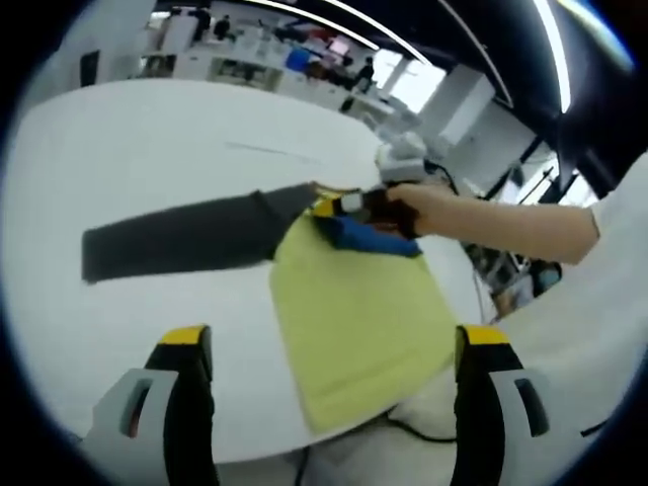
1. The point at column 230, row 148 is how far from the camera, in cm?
42 cm.
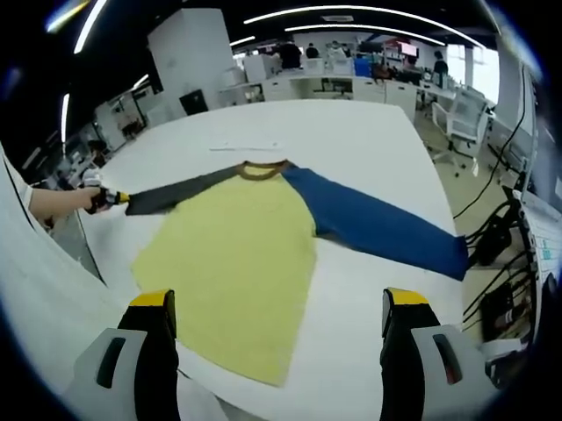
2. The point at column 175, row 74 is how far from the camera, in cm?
218 cm.
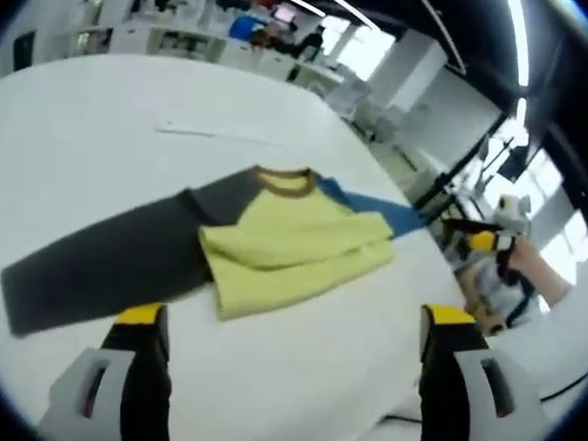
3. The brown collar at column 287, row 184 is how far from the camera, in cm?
41 cm.
